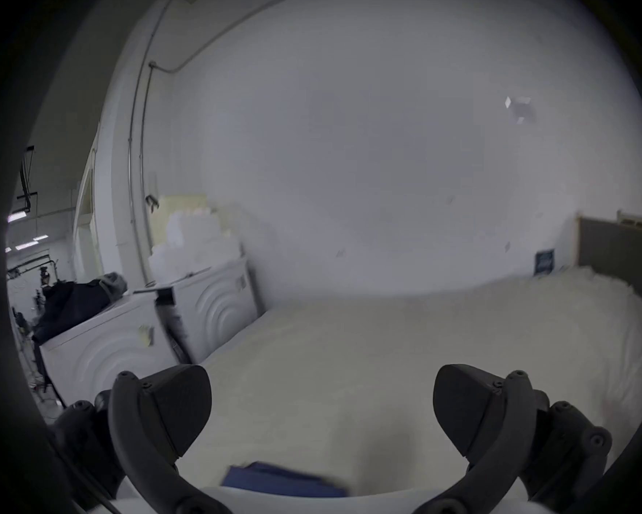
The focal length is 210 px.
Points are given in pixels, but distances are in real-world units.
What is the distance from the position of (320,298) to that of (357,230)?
1.557 ft

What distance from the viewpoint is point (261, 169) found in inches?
48.24

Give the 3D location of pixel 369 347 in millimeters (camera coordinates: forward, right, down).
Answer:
(658, 169, 314)

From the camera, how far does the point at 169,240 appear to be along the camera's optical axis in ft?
2.911

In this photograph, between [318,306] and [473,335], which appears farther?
[318,306]

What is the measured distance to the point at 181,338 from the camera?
0.776 metres

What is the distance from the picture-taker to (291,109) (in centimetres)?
107.5

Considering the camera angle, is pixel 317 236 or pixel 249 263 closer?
pixel 317 236

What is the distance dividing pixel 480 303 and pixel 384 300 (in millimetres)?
490

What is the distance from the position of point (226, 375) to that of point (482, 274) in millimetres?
1301

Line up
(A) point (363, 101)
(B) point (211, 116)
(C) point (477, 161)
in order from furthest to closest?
(B) point (211, 116)
(A) point (363, 101)
(C) point (477, 161)

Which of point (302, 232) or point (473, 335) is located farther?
point (302, 232)

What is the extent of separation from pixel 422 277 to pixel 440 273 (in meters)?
0.105

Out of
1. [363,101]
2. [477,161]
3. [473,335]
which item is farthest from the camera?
[363,101]

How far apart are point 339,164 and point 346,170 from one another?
2.11 inches

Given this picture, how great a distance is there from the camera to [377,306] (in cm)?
99.4

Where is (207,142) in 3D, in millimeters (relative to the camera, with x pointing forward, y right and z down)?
(1332, -903, -922)

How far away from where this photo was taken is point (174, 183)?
5.046 feet

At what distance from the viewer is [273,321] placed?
3.402 ft

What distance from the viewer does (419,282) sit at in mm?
1039

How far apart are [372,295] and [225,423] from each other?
959 millimetres

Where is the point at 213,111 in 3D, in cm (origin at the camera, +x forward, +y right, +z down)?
(126.0, -86.9, -118.8)

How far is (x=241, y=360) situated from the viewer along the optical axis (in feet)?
2.273
